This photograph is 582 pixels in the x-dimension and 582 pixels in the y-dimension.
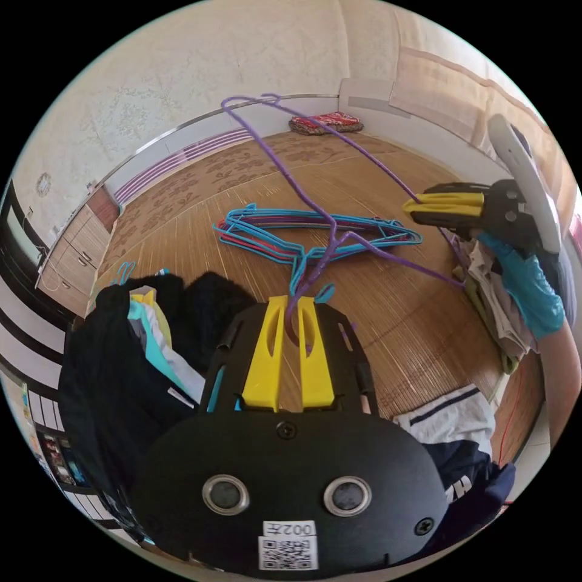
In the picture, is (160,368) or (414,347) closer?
(160,368)

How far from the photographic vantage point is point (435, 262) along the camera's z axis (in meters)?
0.34

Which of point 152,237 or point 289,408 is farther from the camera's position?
point 152,237

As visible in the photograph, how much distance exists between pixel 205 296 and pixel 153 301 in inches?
4.75

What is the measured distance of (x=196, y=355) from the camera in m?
0.24

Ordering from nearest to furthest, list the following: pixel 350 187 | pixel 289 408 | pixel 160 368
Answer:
pixel 160 368 < pixel 289 408 < pixel 350 187

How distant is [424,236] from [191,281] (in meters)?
0.65

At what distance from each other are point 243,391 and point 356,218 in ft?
1.24

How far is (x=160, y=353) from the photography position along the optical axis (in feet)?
0.67

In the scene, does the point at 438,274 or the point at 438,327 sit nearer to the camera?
the point at 438,327

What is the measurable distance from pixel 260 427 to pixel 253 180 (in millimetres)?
807

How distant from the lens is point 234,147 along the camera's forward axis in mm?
1042

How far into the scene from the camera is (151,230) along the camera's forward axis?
581mm

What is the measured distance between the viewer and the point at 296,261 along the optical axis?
301mm

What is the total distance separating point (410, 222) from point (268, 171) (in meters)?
0.63

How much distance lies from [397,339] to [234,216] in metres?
0.47

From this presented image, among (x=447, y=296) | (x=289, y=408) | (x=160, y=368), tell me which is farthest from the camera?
(x=447, y=296)

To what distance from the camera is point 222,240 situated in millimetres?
434

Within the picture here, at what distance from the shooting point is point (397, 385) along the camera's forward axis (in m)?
0.23

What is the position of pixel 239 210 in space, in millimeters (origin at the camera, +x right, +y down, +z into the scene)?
(-139, -218, 396)

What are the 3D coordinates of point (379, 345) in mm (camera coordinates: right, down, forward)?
(149, 88, 269)

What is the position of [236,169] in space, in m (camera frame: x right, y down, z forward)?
(-0.307, -0.675, 0.745)

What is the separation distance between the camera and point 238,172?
2.339 feet
